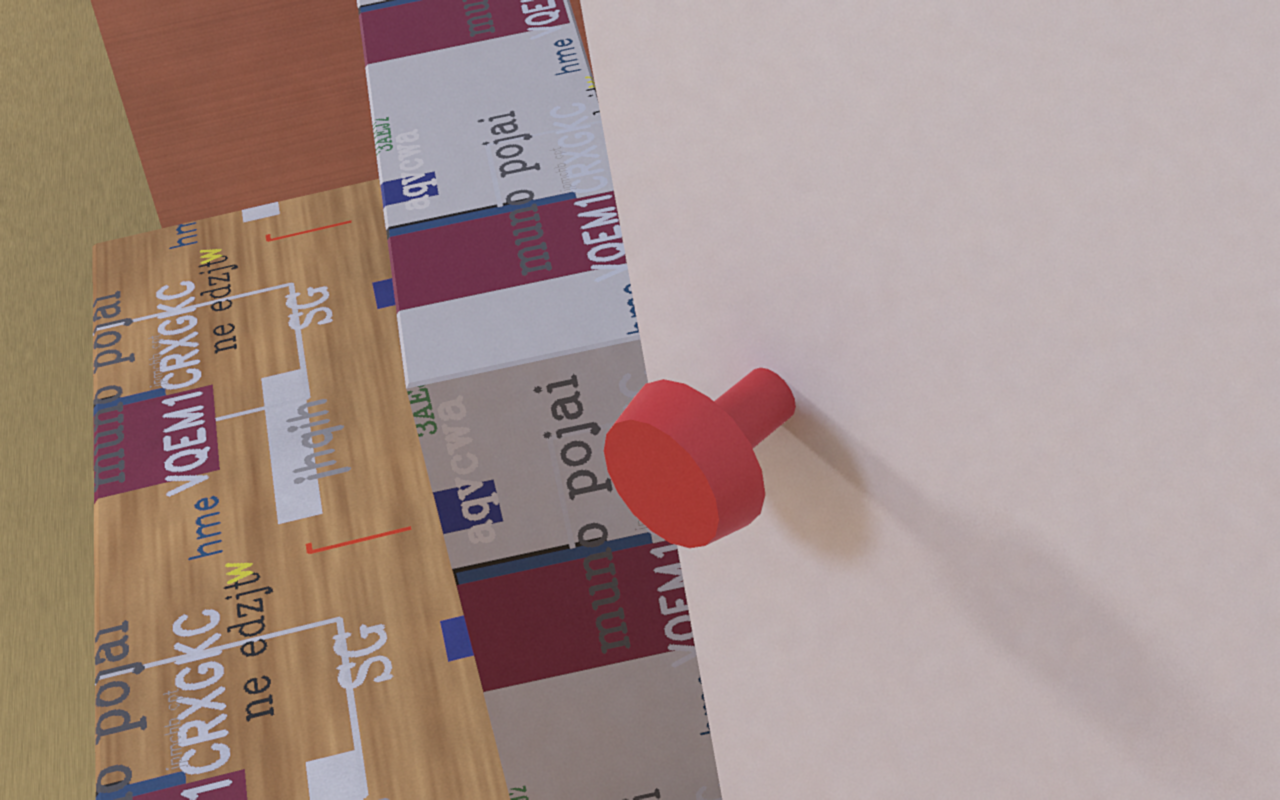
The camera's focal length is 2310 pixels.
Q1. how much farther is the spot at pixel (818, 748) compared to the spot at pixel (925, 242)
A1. Around 91 mm

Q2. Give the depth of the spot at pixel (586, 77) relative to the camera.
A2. Around 620 mm

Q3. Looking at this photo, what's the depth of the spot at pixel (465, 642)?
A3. Around 668 mm

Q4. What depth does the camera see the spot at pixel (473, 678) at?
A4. Around 655 mm

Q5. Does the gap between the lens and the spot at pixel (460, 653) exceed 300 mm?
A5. Yes

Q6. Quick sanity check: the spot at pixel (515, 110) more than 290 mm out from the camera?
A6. Yes

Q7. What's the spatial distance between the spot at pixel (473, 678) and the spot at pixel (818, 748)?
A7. Around 244 mm

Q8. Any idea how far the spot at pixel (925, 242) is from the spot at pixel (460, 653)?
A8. Around 357 mm

